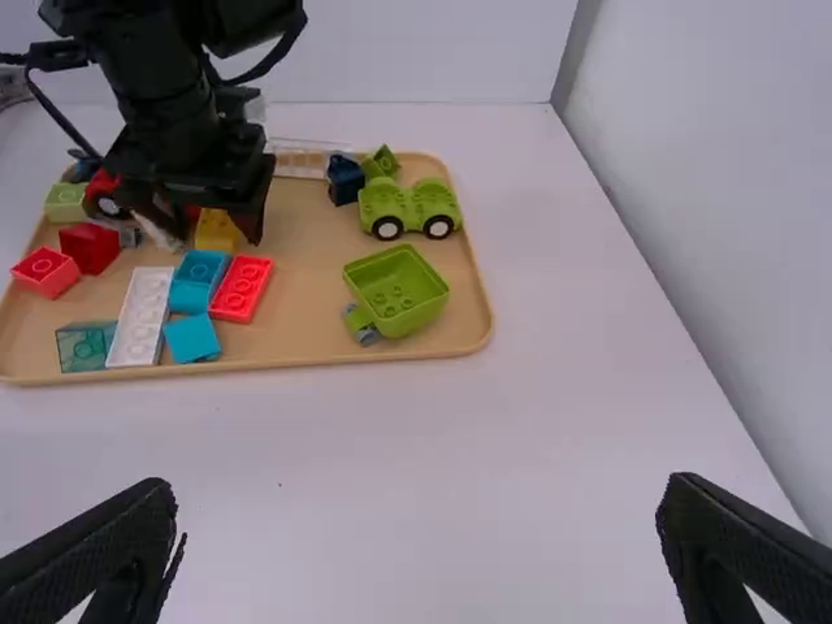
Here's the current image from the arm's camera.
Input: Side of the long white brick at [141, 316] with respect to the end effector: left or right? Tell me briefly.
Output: Left!
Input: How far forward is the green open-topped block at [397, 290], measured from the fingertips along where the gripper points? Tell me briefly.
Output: About 12.3 in.
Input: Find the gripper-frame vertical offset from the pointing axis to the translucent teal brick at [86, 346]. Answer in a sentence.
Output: In the end effector's frame, the vertical correction needed to align with the translucent teal brick at [86, 346] is 4.2 in down.
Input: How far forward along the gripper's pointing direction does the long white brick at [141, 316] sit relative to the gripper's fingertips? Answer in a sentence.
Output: I'd say 10.9 in.
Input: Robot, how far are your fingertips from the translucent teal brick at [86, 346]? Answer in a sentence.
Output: The fingertips are 14.3 in from the translucent teal brick at [86, 346].
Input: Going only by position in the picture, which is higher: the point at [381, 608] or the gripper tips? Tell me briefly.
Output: The gripper tips are higher in the picture.
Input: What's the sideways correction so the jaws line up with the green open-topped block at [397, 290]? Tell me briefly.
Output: Around 0.7 in left.
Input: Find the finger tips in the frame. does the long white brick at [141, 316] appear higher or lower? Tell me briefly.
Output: The long white brick at [141, 316] is higher in the frame.
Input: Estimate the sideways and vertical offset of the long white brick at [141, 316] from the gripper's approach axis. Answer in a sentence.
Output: To center the long white brick at [141, 316] on the tool axis, the gripper moves 8.4 in left and 3.7 in down.
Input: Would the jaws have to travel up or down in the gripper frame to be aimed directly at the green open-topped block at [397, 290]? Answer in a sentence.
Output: In the gripper frame, the vertical direction toward the green open-topped block at [397, 290] is down.
